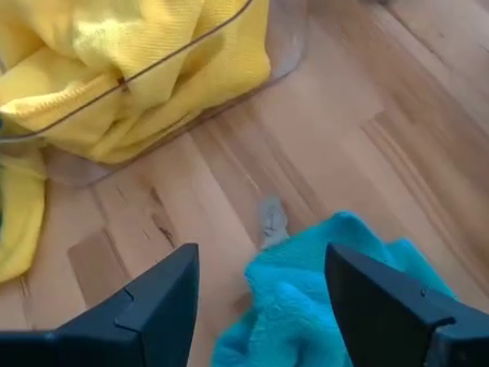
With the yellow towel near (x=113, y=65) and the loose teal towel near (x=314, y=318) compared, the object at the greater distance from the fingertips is the yellow towel.
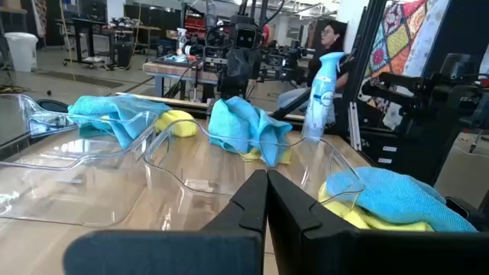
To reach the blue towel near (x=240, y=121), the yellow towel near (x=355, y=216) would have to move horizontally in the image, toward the left.
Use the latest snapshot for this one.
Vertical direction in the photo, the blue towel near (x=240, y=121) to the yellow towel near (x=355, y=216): down.
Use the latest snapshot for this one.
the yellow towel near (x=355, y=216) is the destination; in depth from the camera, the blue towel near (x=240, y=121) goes closer
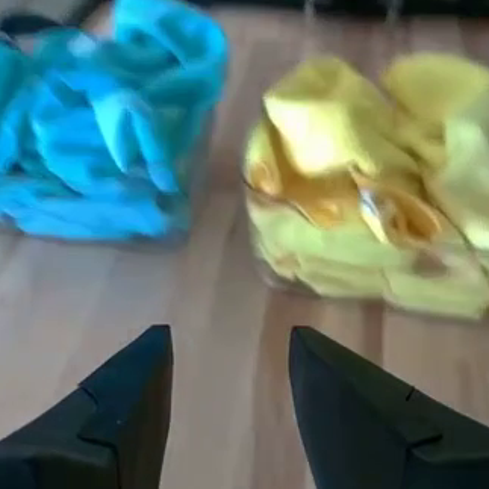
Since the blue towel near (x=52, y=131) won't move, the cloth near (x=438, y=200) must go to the left in the image to meet it.
